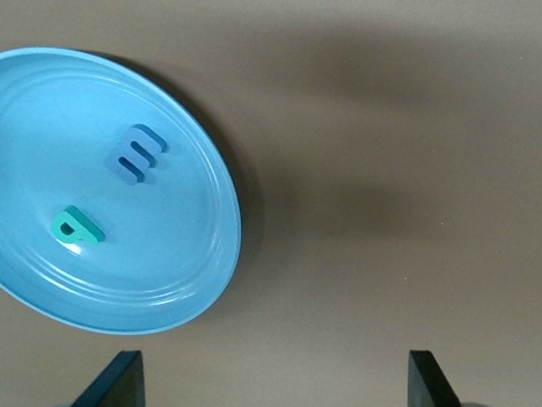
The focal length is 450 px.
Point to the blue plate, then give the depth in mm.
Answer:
(1, 94), 276 mm

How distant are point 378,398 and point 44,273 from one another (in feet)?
0.89

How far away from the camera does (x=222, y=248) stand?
29.4cm

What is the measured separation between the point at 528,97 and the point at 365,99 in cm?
9.1

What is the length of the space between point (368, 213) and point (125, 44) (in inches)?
6.98

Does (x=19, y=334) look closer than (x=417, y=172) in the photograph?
No

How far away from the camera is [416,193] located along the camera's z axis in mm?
274

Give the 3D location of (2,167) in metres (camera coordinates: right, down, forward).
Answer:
(-0.175, -0.024, 0.306)

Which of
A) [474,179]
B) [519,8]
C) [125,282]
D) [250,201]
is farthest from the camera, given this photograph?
[125,282]

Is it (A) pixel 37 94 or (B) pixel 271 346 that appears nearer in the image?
(A) pixel 37 94

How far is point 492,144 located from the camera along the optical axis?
252 mm

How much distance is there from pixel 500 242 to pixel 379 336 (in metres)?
0.11

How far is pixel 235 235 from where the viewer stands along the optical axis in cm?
27.9

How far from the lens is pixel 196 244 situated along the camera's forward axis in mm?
307

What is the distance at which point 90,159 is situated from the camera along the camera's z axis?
0.29m

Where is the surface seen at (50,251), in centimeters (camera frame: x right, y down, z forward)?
(-15.6, 3.3, 33.0)

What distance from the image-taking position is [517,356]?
320 millimetres

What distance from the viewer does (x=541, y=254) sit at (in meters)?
0.28
